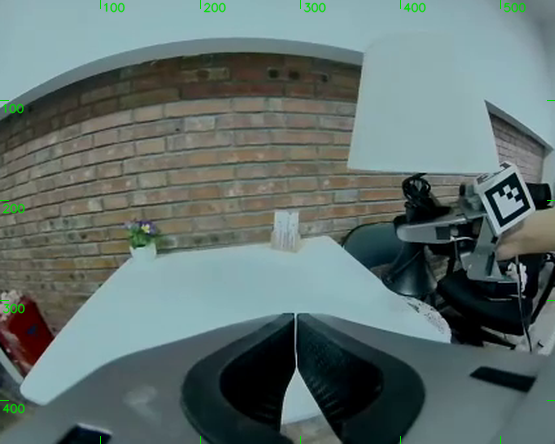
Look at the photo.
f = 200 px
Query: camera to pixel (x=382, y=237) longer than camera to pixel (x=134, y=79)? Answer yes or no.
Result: Yes
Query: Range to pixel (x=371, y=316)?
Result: 361 millimetres
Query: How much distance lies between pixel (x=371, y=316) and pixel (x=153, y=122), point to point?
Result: 843 millimetres
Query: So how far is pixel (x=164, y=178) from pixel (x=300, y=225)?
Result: 531 millimetres
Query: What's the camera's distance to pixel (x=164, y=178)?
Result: 634 millimetres
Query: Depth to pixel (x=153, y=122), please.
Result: 575 millimetres
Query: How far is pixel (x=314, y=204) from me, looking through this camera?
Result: 758 millimetres
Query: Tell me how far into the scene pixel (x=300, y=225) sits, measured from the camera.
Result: 770 millimetres
